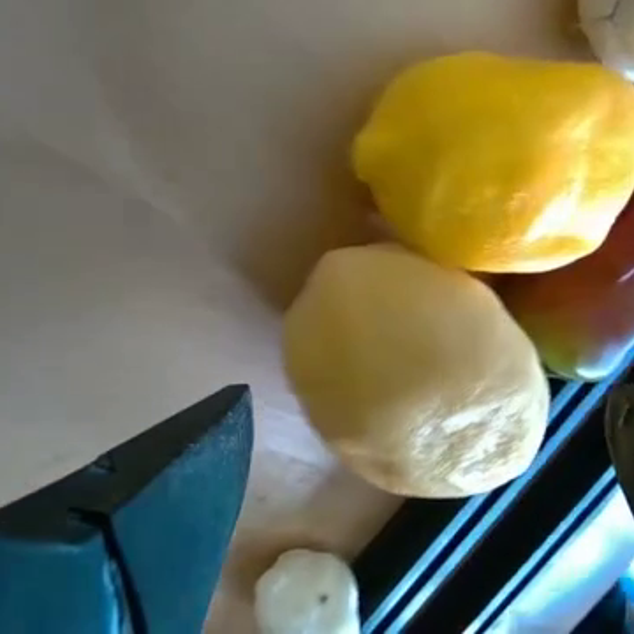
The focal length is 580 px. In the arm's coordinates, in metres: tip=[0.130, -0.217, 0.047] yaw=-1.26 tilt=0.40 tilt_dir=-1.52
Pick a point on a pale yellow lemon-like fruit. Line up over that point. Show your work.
Pale yellow lemon-like fruit: at (409, 354)
Going straight down, the gripper lands at: (408, 385)
Offset right in the image ≈ 0.002 m
Offset up in the image ≈ 0.005 m
Image right, in the arm's axes = (cos(yaw), sin(yaw)) = (cos(-1.26), sin(-1.26)) = (0.306, -0.952)
Image up, in the arm's axes = (-sin(yaw), cos(yaw)) = (0.952, 0.306)
Move = offset right × image right + offset up × image up = 0.002 × (0.306, -0.952) + 0.005 × (0.952, 0.306) = (0.005, 0.000) m
New position = tip + move = (0.130, -0.217) + (0.005, 0.000) = (0.135, -0.217) m
Length of the move = √(0.005² + 0.000²) = 0.005 m
Already lined up (within 0.02 m)? 0.005 < 0.02, so yes
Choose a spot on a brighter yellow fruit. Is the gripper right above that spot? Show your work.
Brighter yellow fruit: at (504, 141)
Going straight down, the gripper lands at: (408, 385)
Offset right in the image ≈ 0.023 m
Offset up in the image ≈ 0.045 m
Image right, in the arm's axes = (cos(yaw), sin(yaw)) = (cos(-1.26), sin(-1.26)) = (0.306, -0.952)
Image up, in the arm's axes = (-sin(yaw), cos(yaw)) = (0.952, 0.306)
Move = offset right × image right + offset up × image up = 0.023 × (0.306, -0.952) + 0.045 × (0.952, 0.306) = (0.050, -0.008) m
New position = tip + move = (0.130, -0.217) + (0.050, -0.008) = (0.180, -0.225) m
Length of the move = √(0.050² + (-0.008)²) = 0.051 m
Lined up (within 0.02 m)? 0.051 ≥ 0.02, so no
